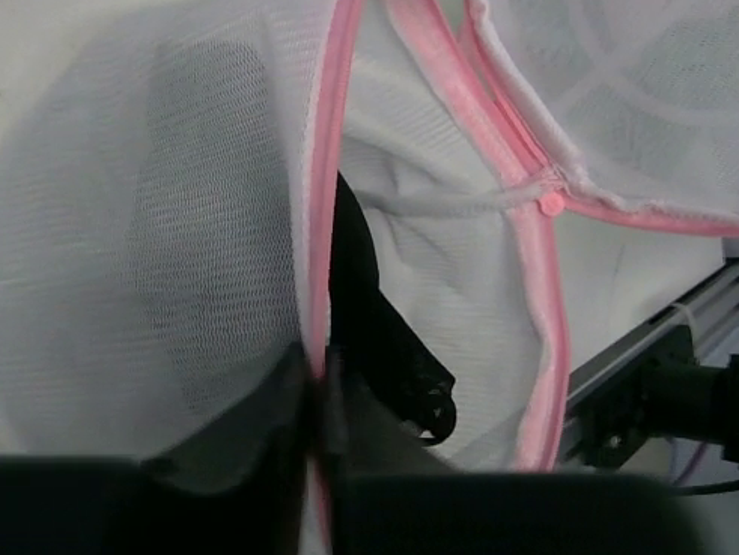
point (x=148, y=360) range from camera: 169 millimetres
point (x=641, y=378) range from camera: 512 millimetres
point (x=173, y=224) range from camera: 161 millimetres
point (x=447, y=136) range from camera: 214 millimetres
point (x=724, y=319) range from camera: 663 millimetres
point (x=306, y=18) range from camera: 139 millimetres
